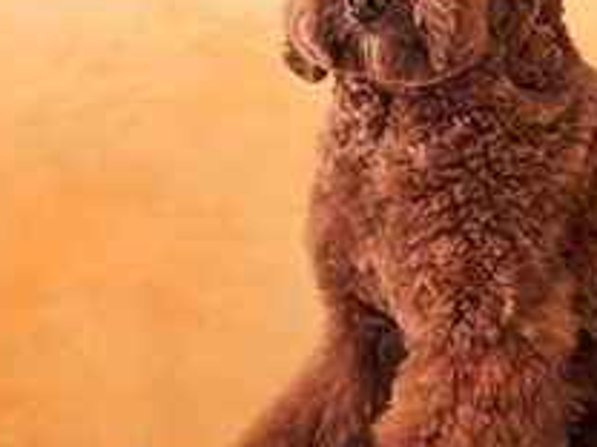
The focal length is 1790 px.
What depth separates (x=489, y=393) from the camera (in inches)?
66.4

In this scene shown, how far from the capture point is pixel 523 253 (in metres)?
1.73

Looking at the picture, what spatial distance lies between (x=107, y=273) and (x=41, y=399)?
17 cm

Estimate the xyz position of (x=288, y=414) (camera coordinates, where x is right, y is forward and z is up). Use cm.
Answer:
(-1, 196, -21)

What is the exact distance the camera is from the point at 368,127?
181cm

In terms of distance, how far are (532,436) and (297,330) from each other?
501 mm

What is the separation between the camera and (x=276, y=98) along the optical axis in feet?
7.16

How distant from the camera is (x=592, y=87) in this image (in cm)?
182

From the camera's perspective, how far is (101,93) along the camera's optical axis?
219 cm

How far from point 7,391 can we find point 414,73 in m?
0.74

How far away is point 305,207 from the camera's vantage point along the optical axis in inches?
83.7

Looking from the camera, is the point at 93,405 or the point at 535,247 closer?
the point at 535,247

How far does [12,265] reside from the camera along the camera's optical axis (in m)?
2.15

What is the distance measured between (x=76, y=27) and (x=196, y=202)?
263 millimetres

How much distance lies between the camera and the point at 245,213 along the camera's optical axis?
2.16 meters

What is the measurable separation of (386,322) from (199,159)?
0.39 m

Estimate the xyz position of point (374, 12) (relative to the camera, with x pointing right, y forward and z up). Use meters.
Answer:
(0.07, 1.63, 0.19)

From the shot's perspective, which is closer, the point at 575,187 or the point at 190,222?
the point at 575,187

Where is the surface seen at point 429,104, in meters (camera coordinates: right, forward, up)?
(0.13, 1.76, 0.12)

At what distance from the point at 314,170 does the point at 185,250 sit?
19 centimetres

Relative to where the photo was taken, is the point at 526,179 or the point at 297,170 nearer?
the point at 526,179
